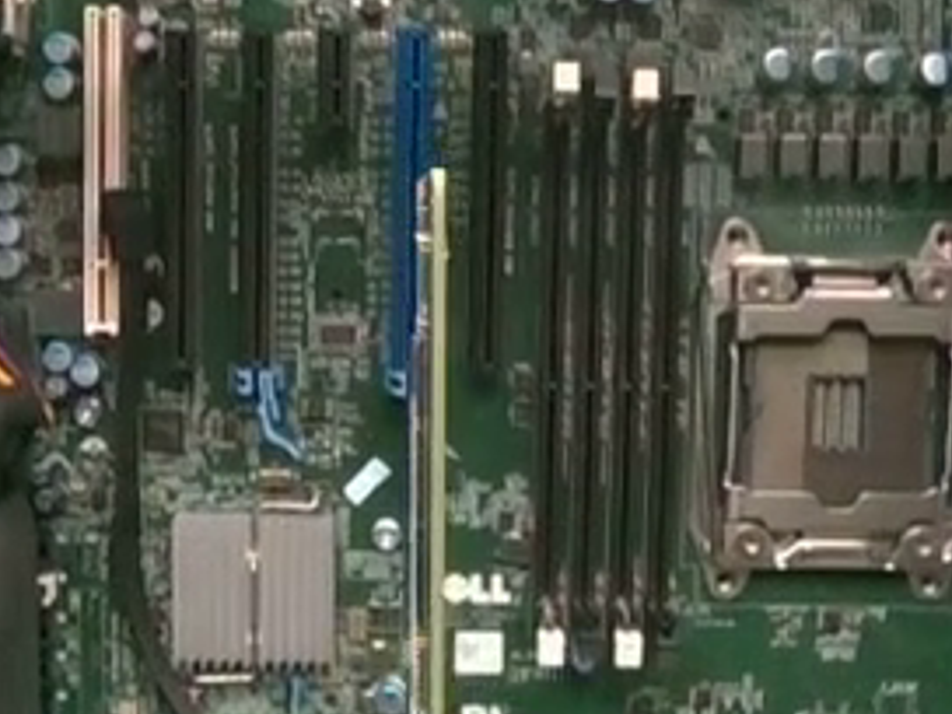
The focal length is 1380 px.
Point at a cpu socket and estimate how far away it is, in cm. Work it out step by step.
Pixel: (838, 362)
Endpoints: (836, 567), (841, 255)
Size in pixels = √((841 − 836)² + (567 − 255)²) = 312 px
Physical size ≈ 8.4 cm
Distance = focal length × physical size ÷ size in pixels = 1380 × 8.4 ÷ 312 = 37.2 cm
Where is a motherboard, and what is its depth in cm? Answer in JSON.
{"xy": [659, 278], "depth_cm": 37.0}
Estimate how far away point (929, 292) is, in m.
0.36
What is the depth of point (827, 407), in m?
0.37
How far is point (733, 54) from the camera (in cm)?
36.8
